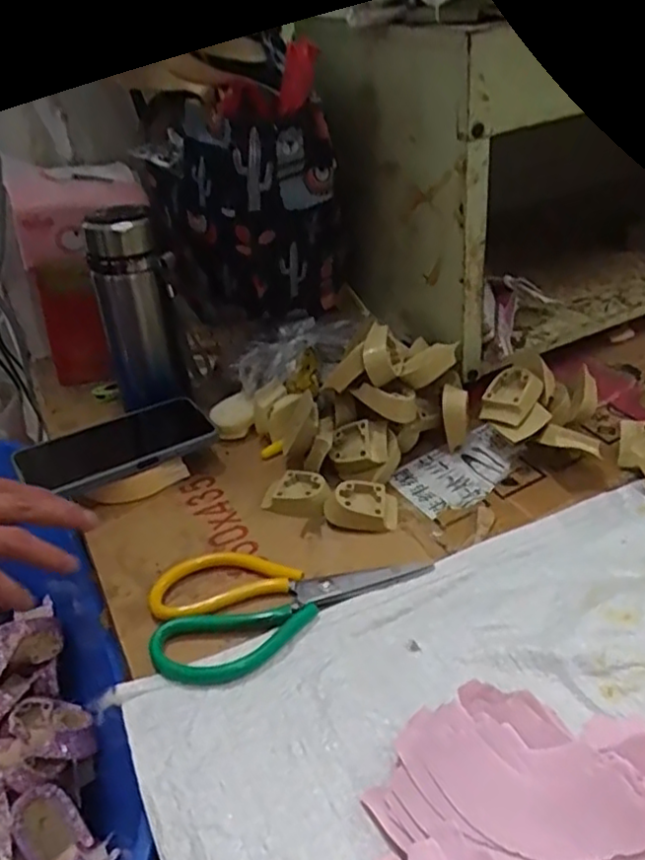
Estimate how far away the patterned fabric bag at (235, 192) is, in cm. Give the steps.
Endpoints: (259, 32), (257, 321)
Physical size ≈ 26.6 cm
Size in the image = sqrt((259 - 257)^2 + (321 - 32)^2) = 289 px
Focal length ≈ 670 px
Depth = focal length * physical size / size in the image = 670 * 26.6 / 289 = 61.7 cm
